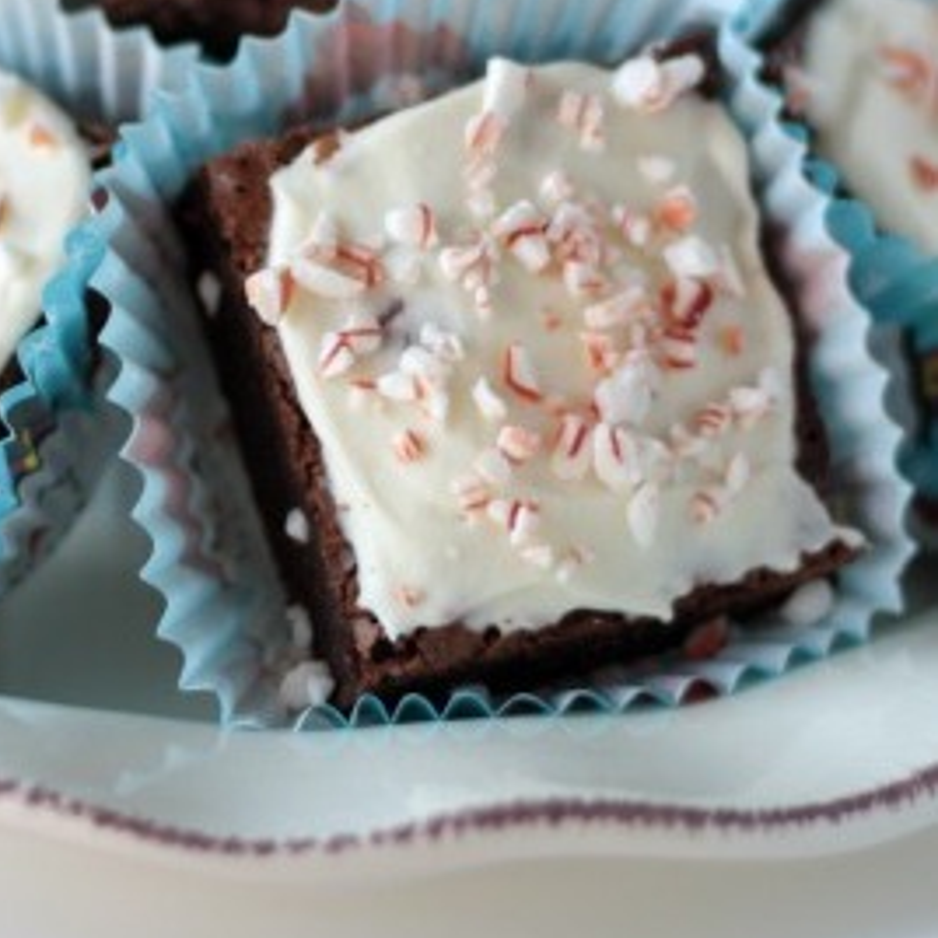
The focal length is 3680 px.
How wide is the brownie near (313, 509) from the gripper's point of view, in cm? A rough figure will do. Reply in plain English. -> To grasp the brownie near (313, 509), the gripper must open about 4 centimeters.
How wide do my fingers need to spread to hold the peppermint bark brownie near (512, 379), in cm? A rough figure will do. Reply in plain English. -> The breadth of the peppermint bark brownie near (512, 379) is about 4 centimeters.
